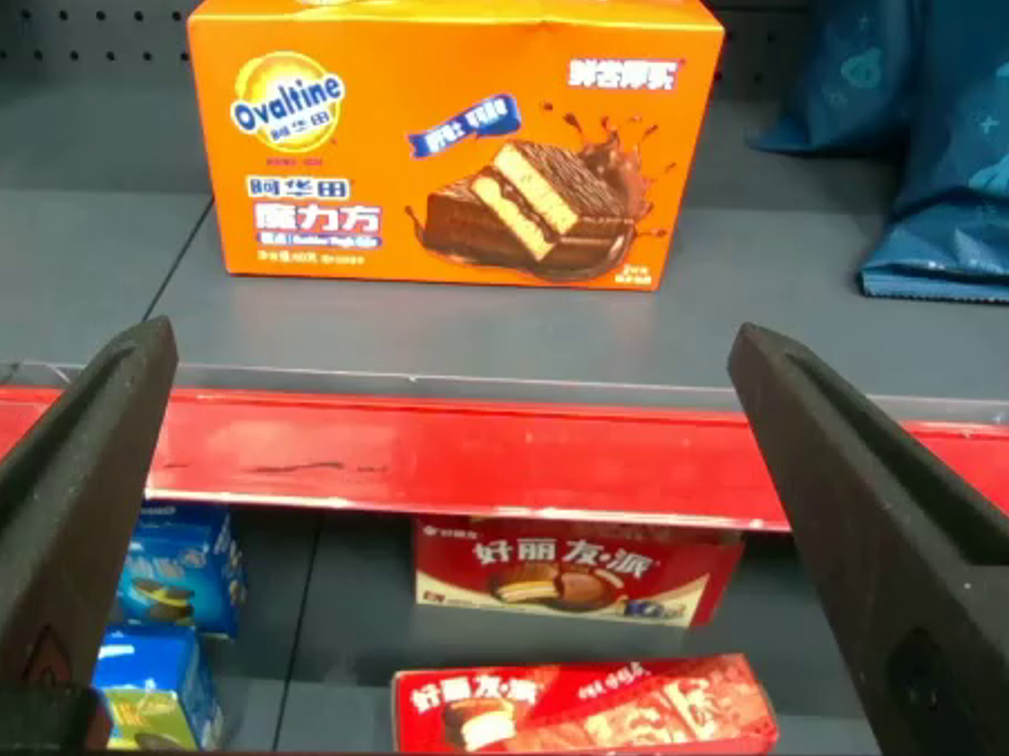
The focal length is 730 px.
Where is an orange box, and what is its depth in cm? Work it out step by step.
Position in the image: (455, 137)
Edges: (204, 132), (693, 144)
Apparent span = sqrt((693 - 204)^2 + (144 - 132)^2) = 489 px
True span: about 17.0 cm
Depth = focal length * true span / apparent span = 730 * 17.0 / 489 = 25.4 cm
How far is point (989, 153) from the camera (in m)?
0.264
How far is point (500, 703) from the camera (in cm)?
46.6
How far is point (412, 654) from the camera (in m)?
0.602
